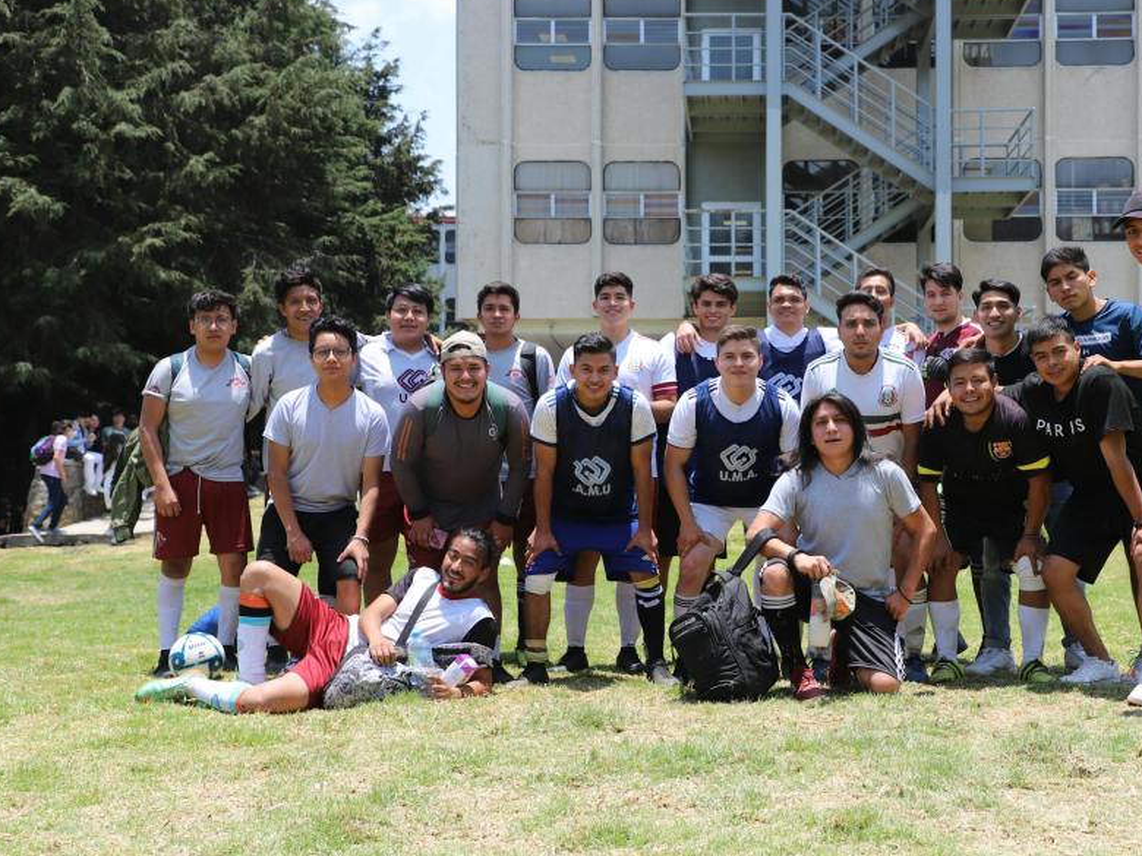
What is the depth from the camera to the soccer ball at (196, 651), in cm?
693.4
